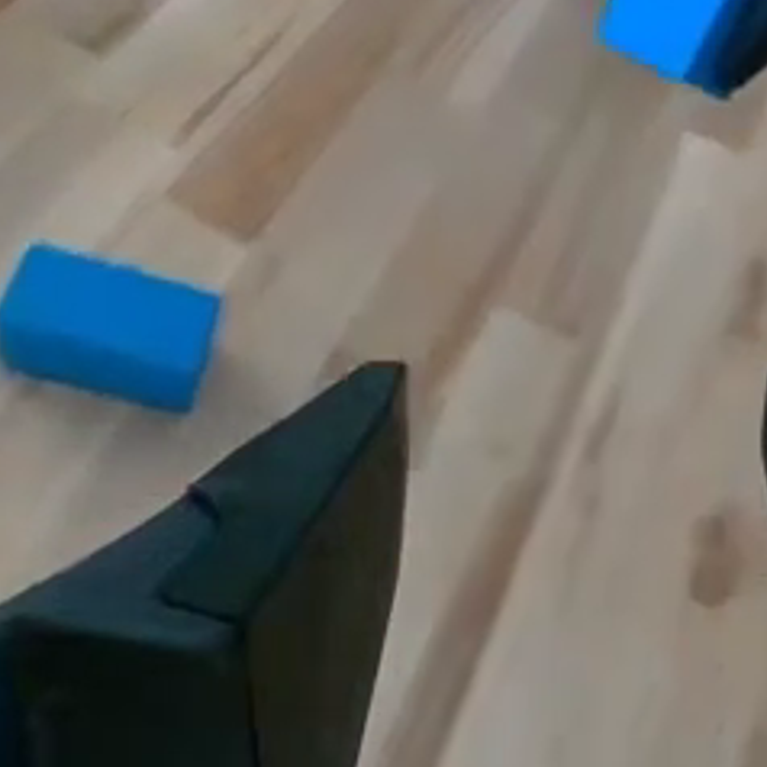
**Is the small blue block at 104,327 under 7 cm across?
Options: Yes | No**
Yes

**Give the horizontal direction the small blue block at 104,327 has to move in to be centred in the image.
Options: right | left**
right

